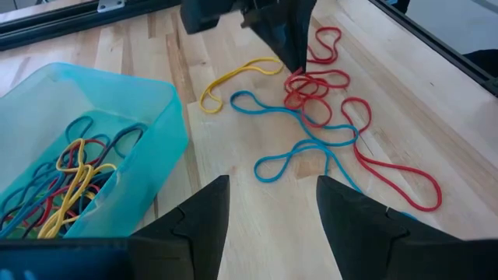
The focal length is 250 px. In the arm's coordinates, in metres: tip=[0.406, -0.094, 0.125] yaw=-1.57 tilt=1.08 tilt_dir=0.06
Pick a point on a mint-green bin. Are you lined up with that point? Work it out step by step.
Mint-green bin: pixel (68, 92)
Going straight down, the gripper lands at: (282, 264)
Gap right in the image ~ -0.244 m
Gap up in the image ~ 0.190 m
Image right, in the arm's axes = (cos(yaw), sin(yaw)) = (cos(-1.57), sin(-1.57)) = (0.001, -1.000)
Image up, in the arm's axes = (-sin(yaw), cos(yaw)) = (1.000, 0.001)
Move = gap right * image right + gap up * image up = -0.244 * (0.001, -1.000) + 0.190 * (1.000, 0.001) = (0.190, 0.244) m
Target = tip + move = (0.406, -0.094) + (0.190, 0.244) = (0.596, 0.150) m
Length of the move = sqrt(0.190**2 + 0.244**2) = 0.309 m
Lined up (within 0.02 m)? 0.309 >= 0.02, so no
